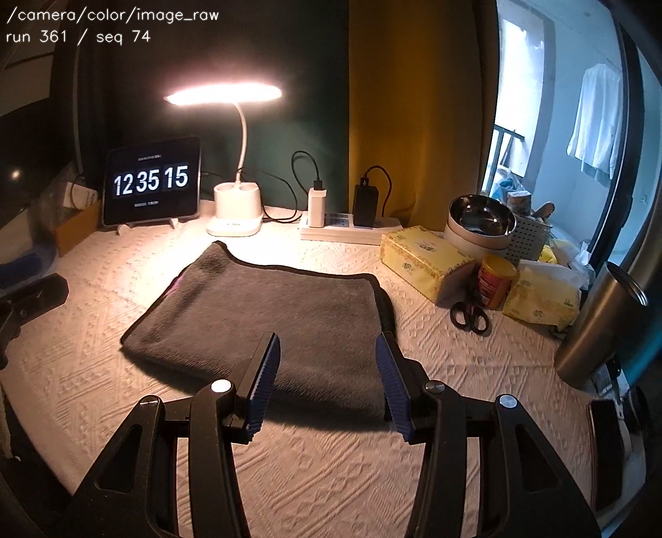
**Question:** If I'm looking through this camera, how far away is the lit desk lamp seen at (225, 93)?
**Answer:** It's 25.4 centimeters away.

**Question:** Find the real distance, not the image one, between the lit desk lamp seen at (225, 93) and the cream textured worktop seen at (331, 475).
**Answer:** About 42.8 centimeters.

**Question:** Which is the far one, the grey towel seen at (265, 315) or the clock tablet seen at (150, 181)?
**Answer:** The farther one is the clock tablet.

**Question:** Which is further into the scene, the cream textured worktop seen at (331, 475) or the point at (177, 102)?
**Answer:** The point at (177, 102) lies farther out.

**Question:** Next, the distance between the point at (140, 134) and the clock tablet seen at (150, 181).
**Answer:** Somewhere around 15.7 centimeters.

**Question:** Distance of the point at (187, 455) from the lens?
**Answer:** Close to 14.6 centimeters.

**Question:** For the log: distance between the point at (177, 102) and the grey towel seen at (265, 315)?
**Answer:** Just about 31.0 centimeters.

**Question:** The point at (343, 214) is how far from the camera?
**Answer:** 48.2 centimeters, roughly.

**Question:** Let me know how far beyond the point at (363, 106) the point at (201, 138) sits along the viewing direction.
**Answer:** That's about 6.3 centimeters.

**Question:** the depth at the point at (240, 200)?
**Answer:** 44.7 centimeters.

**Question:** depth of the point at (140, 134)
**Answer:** Around 42.2 centimeters.

